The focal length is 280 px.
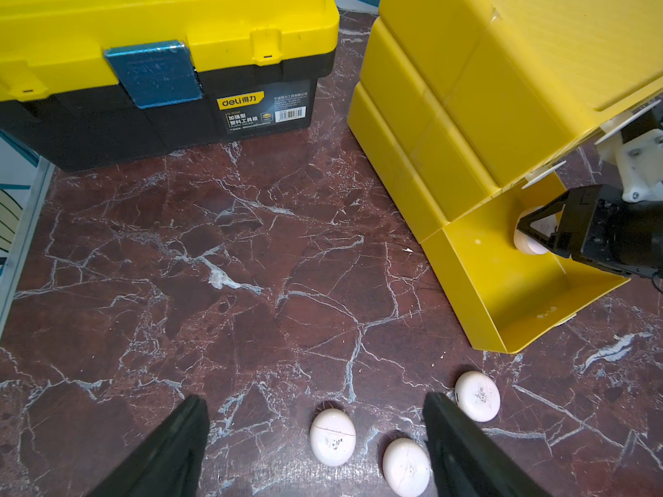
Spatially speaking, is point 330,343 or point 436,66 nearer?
point 436,66

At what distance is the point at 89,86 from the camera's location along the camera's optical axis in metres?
0.231

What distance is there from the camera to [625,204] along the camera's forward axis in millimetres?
280

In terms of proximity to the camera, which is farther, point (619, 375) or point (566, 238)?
point (619, 375)

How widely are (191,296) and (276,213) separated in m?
0.143

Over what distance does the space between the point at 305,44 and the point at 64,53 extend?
0.201 metres

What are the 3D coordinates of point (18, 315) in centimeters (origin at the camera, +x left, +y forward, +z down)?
(34.9, 28.8, 7.0)

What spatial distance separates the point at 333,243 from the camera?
0.370m

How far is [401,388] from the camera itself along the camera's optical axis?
0.336 meters

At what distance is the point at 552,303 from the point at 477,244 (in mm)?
113

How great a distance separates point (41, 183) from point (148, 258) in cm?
20.2

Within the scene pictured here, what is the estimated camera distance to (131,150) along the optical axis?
33.0cm

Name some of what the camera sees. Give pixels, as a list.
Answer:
- open bottom drawer (473, 275)

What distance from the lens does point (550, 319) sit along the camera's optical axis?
33.0cm

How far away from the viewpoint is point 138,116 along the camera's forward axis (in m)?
0.285

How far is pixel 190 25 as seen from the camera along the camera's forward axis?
0.228 meters

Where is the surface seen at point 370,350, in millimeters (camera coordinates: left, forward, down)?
(-46, 341, 116)

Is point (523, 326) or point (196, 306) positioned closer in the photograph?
point (196, 306)
